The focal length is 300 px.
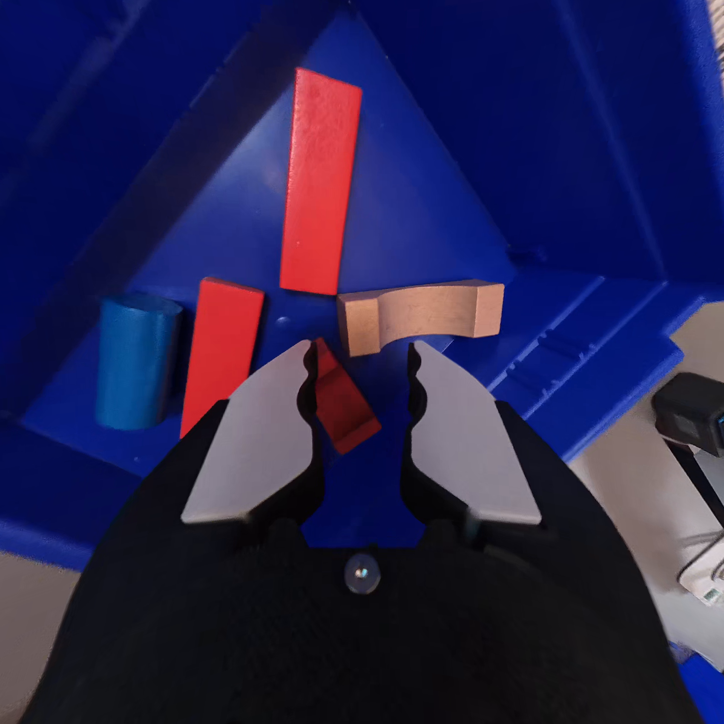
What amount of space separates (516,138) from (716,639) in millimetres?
1175

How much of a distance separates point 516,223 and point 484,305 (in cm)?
5.1

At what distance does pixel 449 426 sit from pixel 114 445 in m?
0.19

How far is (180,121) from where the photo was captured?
132 mm

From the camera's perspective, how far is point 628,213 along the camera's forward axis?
12.3cm

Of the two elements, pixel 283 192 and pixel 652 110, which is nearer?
pixel 652 110

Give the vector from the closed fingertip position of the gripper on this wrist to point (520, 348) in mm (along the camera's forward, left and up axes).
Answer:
(22, -87, 0)

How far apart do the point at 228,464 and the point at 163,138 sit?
14.6 centimetres

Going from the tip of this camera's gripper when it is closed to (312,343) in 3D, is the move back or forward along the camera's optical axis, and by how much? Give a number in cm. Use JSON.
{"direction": "back", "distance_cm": 2.2}

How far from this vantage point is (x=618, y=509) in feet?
1.28

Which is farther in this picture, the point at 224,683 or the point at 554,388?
the point at 554,388

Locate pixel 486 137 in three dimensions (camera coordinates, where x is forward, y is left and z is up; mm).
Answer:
(141, -58, 104)

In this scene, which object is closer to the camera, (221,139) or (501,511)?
(501,511)

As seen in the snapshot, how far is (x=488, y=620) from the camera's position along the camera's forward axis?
0.04 m

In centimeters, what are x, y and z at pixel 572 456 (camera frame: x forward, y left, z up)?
(12.6, -8.7, -3.9)

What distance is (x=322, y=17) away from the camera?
0.434 ft

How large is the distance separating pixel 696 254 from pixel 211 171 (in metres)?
0.21

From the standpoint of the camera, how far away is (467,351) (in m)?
0.19

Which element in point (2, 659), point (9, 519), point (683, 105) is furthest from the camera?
point (2, 659)

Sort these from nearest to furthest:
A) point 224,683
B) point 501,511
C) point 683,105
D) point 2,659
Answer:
point 224,683, point 501,511, point 683,105, point 2,659

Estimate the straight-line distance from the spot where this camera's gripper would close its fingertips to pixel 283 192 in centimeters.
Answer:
8.7

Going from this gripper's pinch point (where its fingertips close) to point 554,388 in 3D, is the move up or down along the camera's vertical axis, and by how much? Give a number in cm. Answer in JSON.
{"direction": "down", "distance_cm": 2.0}

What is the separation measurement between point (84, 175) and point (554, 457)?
180 millimetres

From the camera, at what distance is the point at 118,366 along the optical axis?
0.14 metres

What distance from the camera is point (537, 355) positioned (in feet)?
0.52

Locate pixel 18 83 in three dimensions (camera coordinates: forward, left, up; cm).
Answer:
(7.6, 8.6, 7.0)

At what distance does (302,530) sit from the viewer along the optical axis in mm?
195
